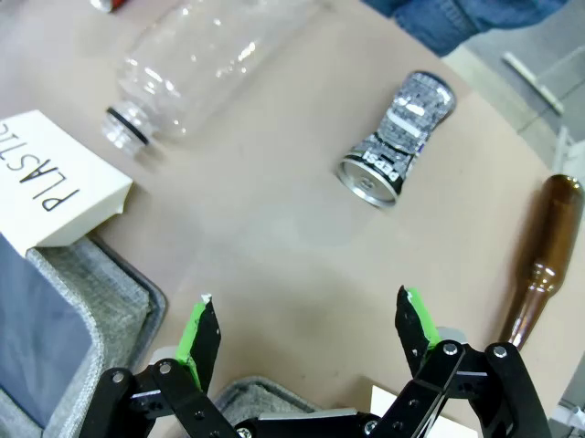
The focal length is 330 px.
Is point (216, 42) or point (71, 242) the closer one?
point (71, 242)

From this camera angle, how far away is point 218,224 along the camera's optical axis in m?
0.250

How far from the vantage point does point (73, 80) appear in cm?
24.6

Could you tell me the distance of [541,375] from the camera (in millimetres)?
271

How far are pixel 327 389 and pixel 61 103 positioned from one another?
34.5 centimetres

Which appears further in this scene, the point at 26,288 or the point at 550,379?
the point at 550,379

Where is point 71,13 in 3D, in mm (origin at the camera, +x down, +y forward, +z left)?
(-231, 251, 239)

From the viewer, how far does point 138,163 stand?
0.247m

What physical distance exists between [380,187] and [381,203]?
0.117ft

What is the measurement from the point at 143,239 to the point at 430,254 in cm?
23.6

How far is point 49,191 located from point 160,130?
11.0cm

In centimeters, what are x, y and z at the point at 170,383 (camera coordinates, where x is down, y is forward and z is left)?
(5.1, 9.5, 3.9)

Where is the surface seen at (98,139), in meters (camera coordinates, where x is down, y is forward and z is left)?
(-0.073, 0.244, 0.164)

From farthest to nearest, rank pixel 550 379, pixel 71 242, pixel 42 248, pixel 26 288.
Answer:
pixel 550 379
pixel 26 288
pixel 71 242
pixel 42 248

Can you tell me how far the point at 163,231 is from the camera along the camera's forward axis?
0.801ft

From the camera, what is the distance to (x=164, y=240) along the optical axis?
9.59 inches

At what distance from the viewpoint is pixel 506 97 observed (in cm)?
139.1

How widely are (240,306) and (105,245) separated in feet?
0.388

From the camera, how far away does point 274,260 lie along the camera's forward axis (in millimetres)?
252

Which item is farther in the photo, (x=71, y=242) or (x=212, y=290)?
(x=212, y=290)

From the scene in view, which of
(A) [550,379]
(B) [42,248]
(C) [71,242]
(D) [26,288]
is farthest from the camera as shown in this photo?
(A) [550,379]

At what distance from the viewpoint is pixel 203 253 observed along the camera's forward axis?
0.246m

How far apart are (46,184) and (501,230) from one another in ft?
1.231
